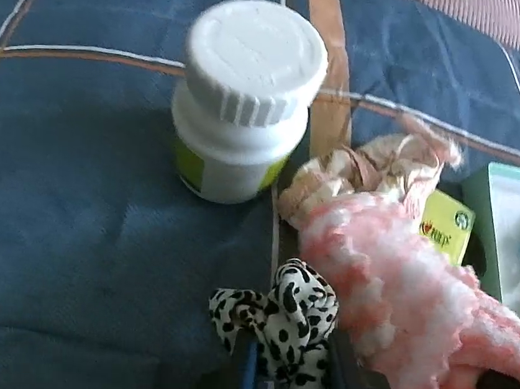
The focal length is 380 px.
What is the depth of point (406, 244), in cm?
14.5
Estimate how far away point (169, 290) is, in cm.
18.0
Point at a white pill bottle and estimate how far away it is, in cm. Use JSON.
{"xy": [246, 97], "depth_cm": 11.4}
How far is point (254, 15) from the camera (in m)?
0.121
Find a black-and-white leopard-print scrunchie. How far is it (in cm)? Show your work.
Location: (284, 314)
Opposite edges: (265, 374), (338, 305)
Size in the image = √((338 - 265)² + (374 - 305)²) = 100 px
Real size ≈ 3.2 cm
Depth = focal length × real size / size in the image = 380 × 3.2 / 100 = 12.2 cm
